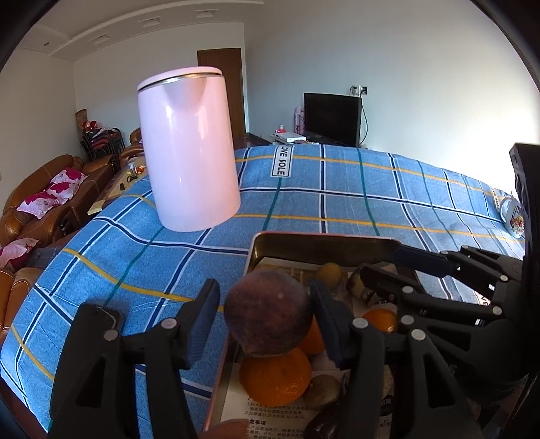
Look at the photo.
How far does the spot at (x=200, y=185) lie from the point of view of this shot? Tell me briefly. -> I'd estimate 25.1 centimeters.
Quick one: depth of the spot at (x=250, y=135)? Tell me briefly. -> About 407.7 centimeters from the camera.
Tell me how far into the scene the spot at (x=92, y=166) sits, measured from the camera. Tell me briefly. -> It's 215.1 centimeters away.
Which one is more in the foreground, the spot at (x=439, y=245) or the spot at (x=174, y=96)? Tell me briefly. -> The spot at (x=174, y=96) is closest.
